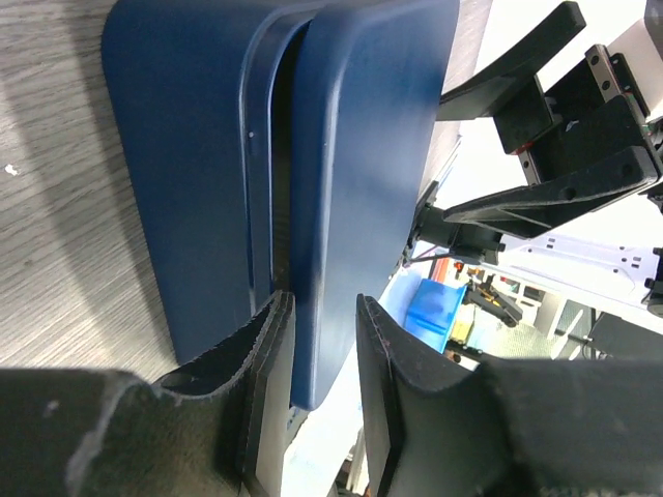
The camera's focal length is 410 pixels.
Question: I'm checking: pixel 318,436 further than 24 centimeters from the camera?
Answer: Yep.

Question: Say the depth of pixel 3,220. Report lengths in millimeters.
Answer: About 112 millimeters.

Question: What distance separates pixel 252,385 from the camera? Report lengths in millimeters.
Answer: About 72 millimeters.

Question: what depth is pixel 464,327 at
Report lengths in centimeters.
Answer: About 437.9 centimeters.

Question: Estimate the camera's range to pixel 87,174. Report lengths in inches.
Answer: About 5.1 inches.

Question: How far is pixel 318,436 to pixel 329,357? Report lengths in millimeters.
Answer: About 434 millimeters.

